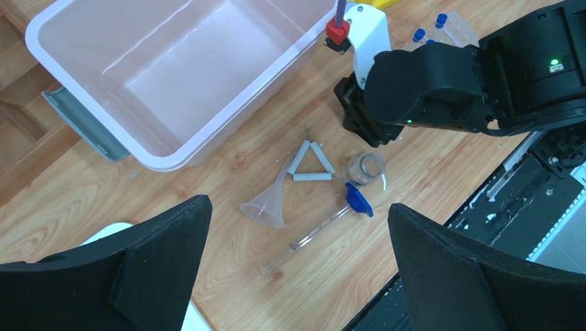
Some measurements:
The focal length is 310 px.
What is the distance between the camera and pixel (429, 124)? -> It's 24.9 cm away.
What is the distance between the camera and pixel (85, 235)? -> It's 42.1 cm away.
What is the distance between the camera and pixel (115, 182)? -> It's 43.5 cm away.
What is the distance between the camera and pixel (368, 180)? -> It's 43.3 cm away.
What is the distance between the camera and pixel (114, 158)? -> It's 31.5 cm away.
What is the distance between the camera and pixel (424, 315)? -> It's 10.2 cm away.
